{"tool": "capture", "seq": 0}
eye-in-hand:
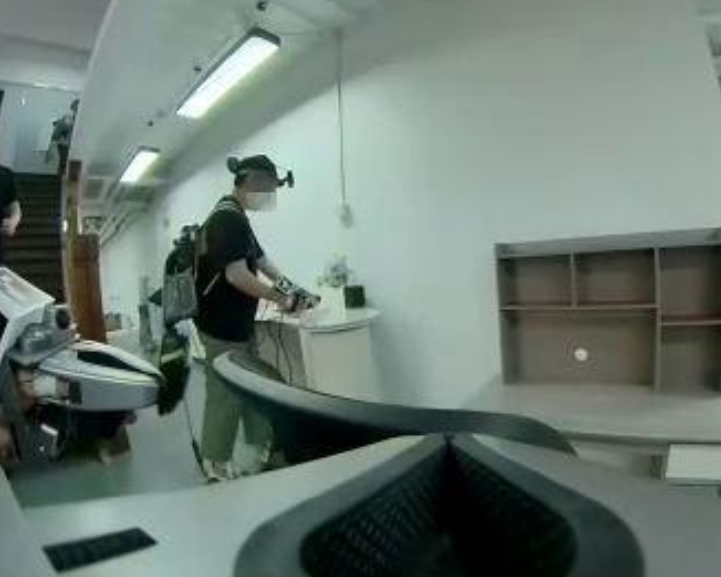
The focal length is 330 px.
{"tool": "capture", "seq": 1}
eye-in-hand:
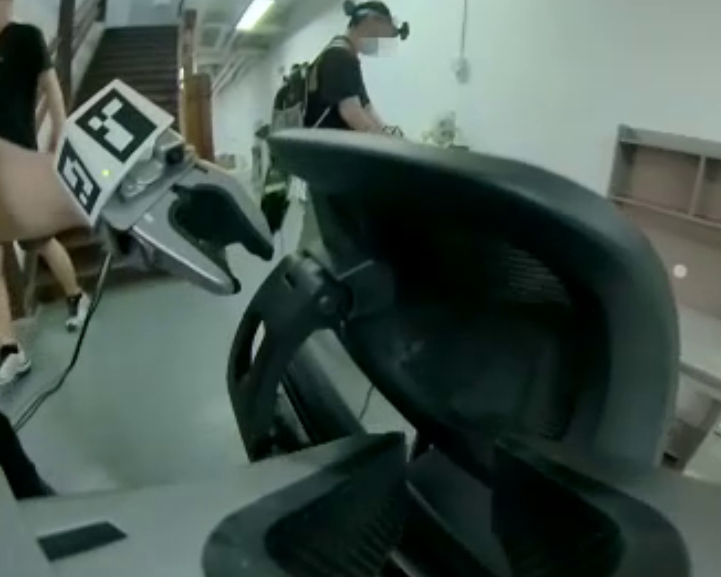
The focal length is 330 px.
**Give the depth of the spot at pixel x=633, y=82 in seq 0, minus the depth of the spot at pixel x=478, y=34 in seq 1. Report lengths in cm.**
-55.9 cm

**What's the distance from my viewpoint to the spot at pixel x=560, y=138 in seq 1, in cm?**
126.3 cm

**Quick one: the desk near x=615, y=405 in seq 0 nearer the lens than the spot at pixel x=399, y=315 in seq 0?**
Yes

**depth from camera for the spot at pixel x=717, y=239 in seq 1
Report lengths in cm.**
73.7 cm

